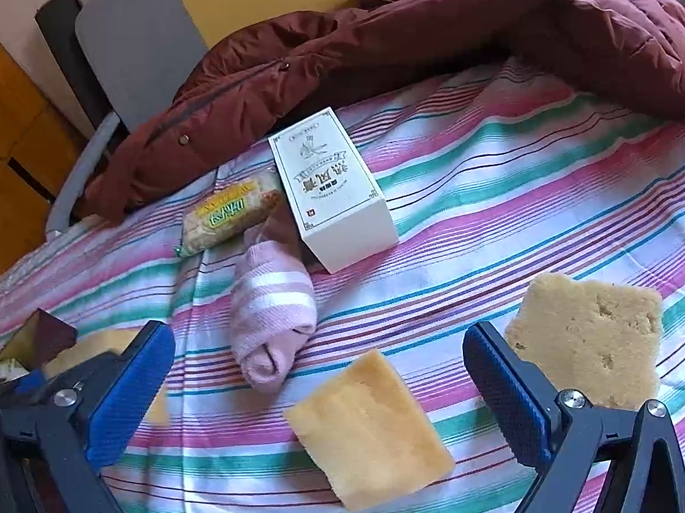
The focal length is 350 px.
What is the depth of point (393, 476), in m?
0.12
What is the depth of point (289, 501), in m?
0.15
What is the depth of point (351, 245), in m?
0.21
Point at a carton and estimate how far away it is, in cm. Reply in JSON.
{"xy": [337, 192], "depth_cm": 20.1}
